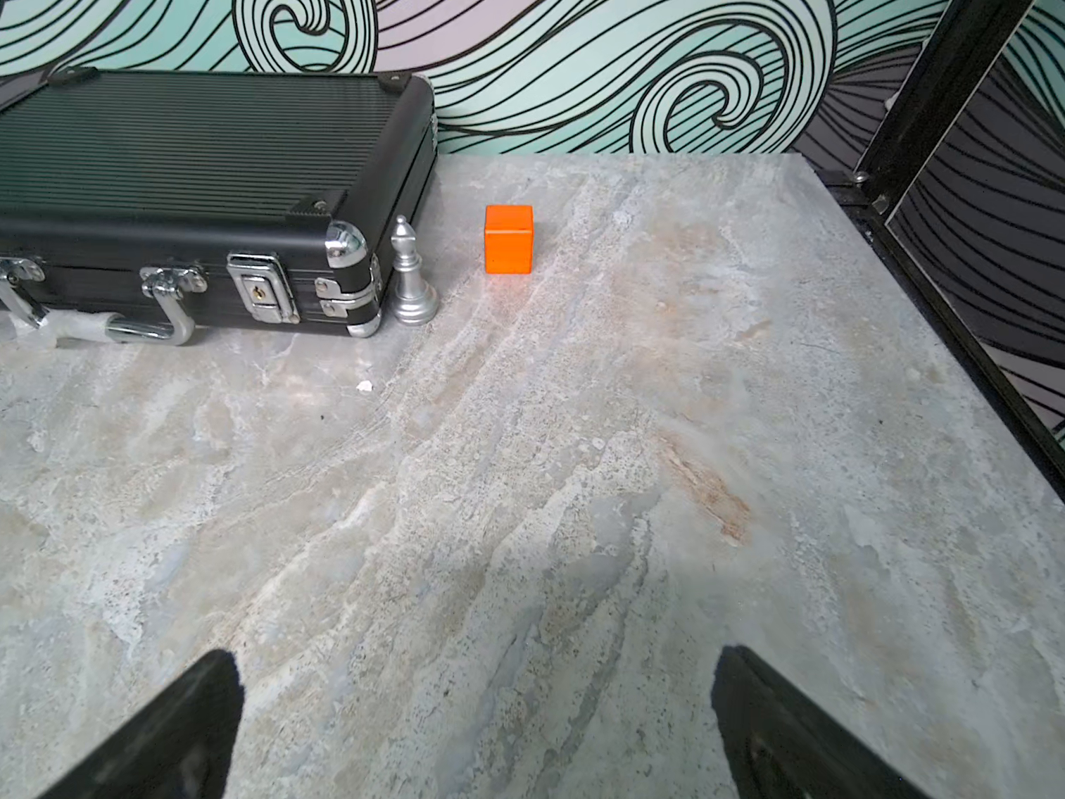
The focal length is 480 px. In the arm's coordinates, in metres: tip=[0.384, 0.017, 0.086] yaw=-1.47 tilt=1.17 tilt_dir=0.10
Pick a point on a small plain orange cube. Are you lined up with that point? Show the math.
Small plain orange cube: at (509, 240)
Spot straight below the gripper: (470, 739)
Error right in the picture ≈ 0.022 m
Error up in the picture ≈ 0.236 m
Picture right, in the arm's axes = (cos(yaw), sin(yaw)) = (cos(-1.47), sin(-1.47)) = (0.101, -0.995)
Picture up, in the arm's axes = (-sin(yaw), cos(yaw)) = (0.995, 0.101)
Move = error right × picture right + error up × picture up = 0.022 × (0.101, -0.995) + 0.236 × (0.995, 0.101) = (0.237, 0.002) m
Target = tip + move = (0.384, 0.017) + (0.237, 0.002) = (0.621, 0.019) m
Distance to move = √(0.237² + 0.002²) = 0.237 m
Lined up (within 0.02 m)? 0.237 ≥ 0.02, so no
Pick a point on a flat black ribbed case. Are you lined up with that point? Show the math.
Flat black ribbed case: at (146, 156)
Spot straight below the gripper: (470, 739)
Error right in the picture ≈ -0.196 m
Error up in the picture ≈ 0.262 m
Picture right, in the arm's axes = (cos(yaw), sin(yaw)) = (cos(-1.47), sin(-1.47)) = (0.101, -0.995)
Picture up, in the arm's axes = (-sin(yaw), cos(yaw)) = (0.995, 0.101)
Move = error right × picture right + error up × picture up = -0.196 × (0.101, -0.995) + 0.262 × (0.995, 0.101) = (0.241, 0.221) m
Target = tip + move = (0.384, 0.017) + (0.241, 0.221) = (0.625, 0.238) m
Distance to move = √(0.241² + 0.221²) = 0.327 m
Lined up (within 0.02 m)? 0.327 ≥ 0.02, so no
